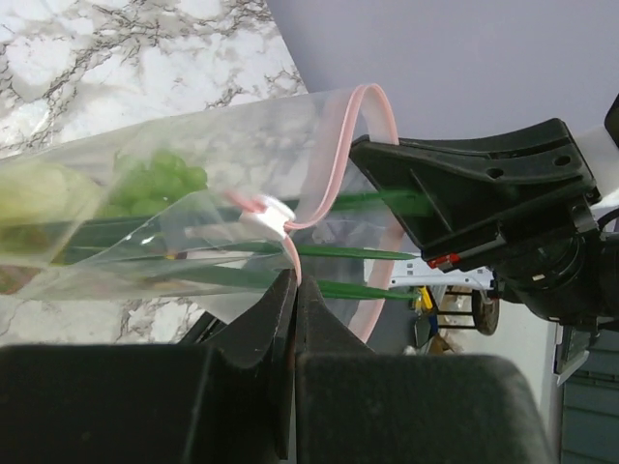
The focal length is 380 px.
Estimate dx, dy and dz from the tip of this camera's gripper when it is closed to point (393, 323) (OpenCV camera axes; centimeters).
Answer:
(20.0, 18.8, 75.4)

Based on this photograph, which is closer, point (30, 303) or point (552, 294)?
point (552, 294)

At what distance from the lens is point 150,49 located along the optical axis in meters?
0.469

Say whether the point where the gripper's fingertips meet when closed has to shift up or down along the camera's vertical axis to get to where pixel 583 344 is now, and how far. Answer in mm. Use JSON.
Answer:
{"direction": "down", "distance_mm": 203}

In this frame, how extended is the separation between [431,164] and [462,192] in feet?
0.089

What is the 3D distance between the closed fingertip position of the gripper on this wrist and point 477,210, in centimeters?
13.5

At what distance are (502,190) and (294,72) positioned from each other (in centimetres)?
56.0

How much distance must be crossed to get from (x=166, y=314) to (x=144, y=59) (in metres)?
0.316

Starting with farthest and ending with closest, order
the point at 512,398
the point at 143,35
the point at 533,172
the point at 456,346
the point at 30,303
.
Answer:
the point at 456,346, the point at 143,35, the point at 30,303, the point at 533,172, the point at 512,398

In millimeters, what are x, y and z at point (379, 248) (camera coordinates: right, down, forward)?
(44, 8, 250)

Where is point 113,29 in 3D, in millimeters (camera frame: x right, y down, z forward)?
(-231, -241, 435)

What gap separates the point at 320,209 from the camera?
0.480ft

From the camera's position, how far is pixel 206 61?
53.4cm

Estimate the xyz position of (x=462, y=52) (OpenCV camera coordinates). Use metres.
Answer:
(0.233, -0.284, 0.580)

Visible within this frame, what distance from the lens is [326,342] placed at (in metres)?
0.080

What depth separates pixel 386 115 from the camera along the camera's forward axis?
21.1cm

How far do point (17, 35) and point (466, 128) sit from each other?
624 mm

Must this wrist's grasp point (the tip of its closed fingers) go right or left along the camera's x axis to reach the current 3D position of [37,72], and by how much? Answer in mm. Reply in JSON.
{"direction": "left", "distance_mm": 269}

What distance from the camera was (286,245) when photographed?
138 mm

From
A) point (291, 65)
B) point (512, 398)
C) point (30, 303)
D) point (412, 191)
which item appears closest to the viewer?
point (512, 398)

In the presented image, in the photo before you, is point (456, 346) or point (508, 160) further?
point (456, 346)

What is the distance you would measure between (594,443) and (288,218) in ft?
8.685

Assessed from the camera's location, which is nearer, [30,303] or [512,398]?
[512,398]

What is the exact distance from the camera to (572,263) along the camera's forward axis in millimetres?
244

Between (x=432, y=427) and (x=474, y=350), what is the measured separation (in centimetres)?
287.6

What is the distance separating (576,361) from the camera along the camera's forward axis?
0.735m

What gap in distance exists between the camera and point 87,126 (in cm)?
40.8
